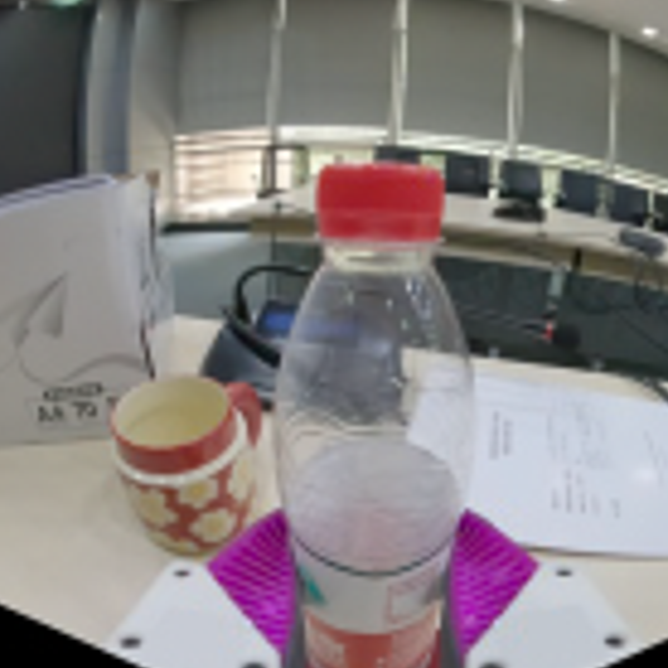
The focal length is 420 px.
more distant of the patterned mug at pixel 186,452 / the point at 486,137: point at 486,137
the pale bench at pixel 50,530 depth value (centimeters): 23.7
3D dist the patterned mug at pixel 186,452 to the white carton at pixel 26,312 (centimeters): 19.4
